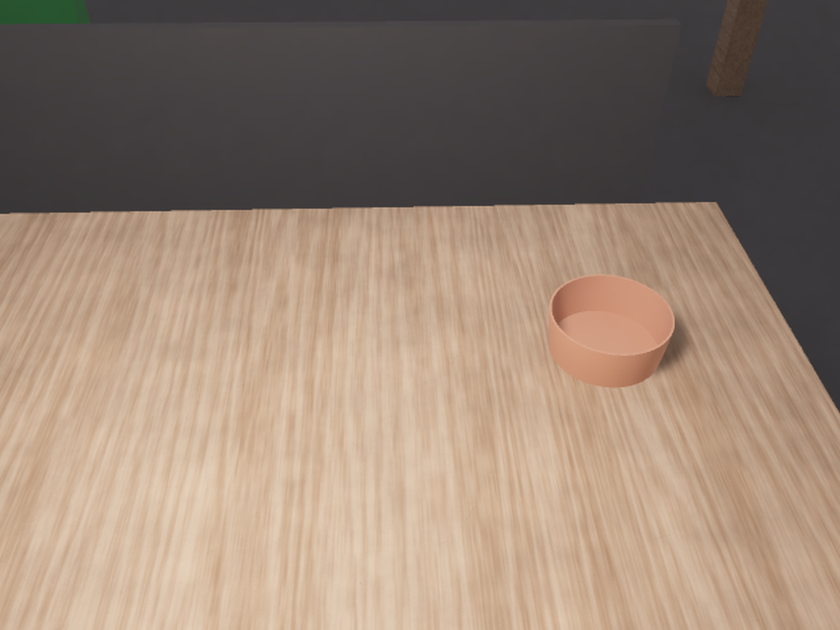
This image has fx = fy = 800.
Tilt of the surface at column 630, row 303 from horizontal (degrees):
84
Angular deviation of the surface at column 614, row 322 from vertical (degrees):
90
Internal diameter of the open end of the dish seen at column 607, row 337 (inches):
4
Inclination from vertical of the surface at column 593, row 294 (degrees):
6
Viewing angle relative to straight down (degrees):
49
